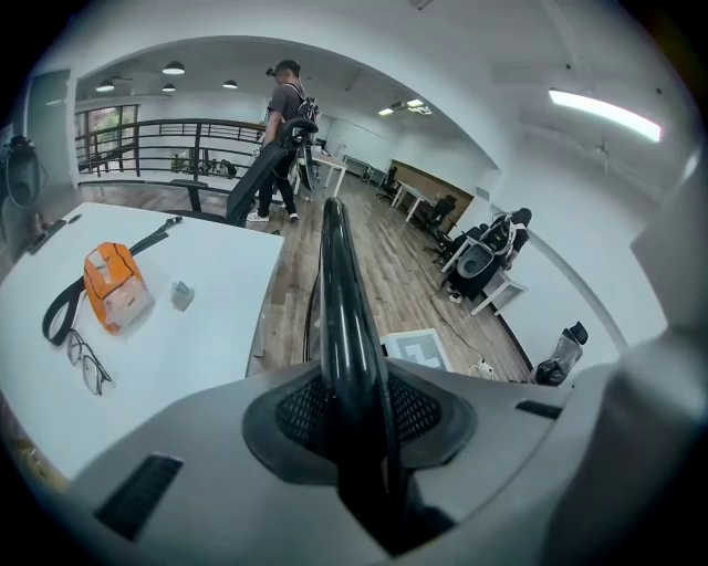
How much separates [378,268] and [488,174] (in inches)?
122.36

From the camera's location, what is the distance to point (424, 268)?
250.4 cm

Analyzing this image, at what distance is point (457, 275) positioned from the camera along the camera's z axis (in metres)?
2.177

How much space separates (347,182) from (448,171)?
10.004 feet

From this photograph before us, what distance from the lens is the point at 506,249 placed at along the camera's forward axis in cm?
155.5

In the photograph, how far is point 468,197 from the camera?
3117 millimetres

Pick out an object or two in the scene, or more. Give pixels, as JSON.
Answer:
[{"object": "person", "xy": [284, 102]}]

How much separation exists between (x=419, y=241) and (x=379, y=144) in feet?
14.912

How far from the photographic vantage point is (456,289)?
2182mm

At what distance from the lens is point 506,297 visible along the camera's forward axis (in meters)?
2.278

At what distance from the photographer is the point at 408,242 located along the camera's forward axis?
3054mm

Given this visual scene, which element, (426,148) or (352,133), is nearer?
(426,148)

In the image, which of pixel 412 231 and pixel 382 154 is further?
pixel 382 154

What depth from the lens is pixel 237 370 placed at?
0.183 m

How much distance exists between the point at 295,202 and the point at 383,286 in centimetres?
192.6

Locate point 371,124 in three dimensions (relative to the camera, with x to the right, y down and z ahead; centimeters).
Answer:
(58.0, -544.0, 462.8)

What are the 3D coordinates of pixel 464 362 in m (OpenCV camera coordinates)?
(1.089, 0.839, 1.384)

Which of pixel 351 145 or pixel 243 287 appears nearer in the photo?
pixel 243 287
